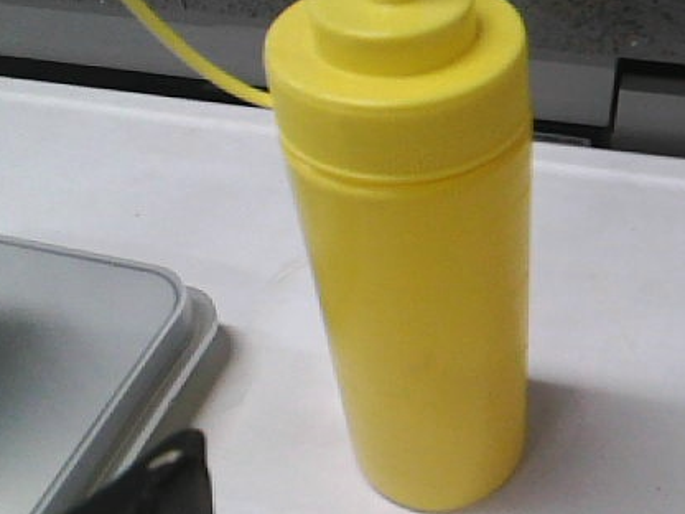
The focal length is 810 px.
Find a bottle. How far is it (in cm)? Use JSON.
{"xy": [399, 65], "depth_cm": 16.7}
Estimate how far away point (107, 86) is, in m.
0.49
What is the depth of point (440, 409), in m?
0.24
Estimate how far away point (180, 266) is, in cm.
36.8
